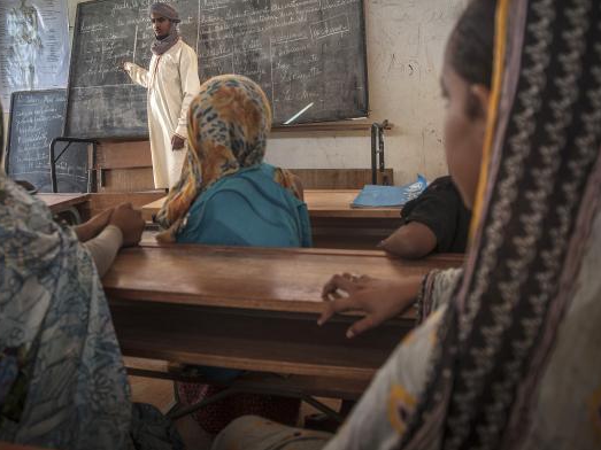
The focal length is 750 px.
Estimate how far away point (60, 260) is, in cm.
172.9
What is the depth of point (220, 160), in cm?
240.6
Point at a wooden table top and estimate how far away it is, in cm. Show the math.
Position in the image: (247, 276)
Opposite edges: (106, 279), (461, 262)
Apparent size = √((461 − 106)² + (279 − 262)²) = 355 px
Real size ≈ 90.0 cm
Depth = focal length × real size ÷ apparent size = 750 × 90.0 ÷ 355 = 190.1 cm
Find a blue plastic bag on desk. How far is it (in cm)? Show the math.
Position in the image: (388, 194)
Opposite edges: (351, 204), (425, 187)
Apparent size = √((425 − 351)² + (204 − 187)²) = 76 px
Real size ≈ 31.9 cm
Depth = focal length × real size ÷ apparent size = 750 × 31.9 ÷ 76 = 314.8 cm
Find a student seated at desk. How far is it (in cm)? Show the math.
Position in the image: (233, 210)
Opposite edges: (230, 76), (237, 413)
Apparent size = √((237 − 230)² + (413 − 76)²) = 337 px
Real size ≈ 108.7 cm
Depth = focal length × real size ÷ apparent size = 750 × 108.7 ÷ 337 = 241.9 cm
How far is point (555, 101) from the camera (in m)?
1.14
